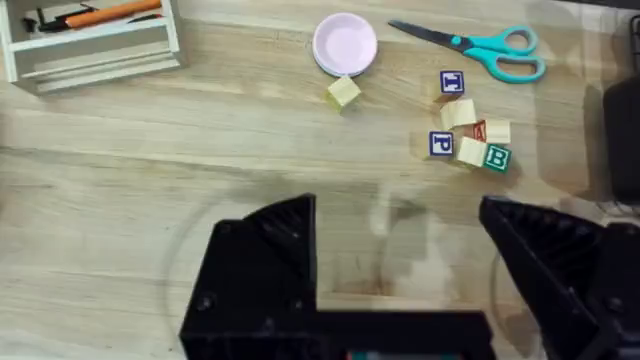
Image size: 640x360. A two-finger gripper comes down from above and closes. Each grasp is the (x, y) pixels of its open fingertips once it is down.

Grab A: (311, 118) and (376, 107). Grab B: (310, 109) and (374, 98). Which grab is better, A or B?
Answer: B

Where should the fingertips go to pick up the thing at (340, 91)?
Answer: [[315, 98], [366, 98]]

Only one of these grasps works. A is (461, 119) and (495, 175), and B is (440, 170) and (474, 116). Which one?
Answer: B

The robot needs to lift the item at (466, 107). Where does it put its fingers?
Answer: [[465, 178], [477, 115]]

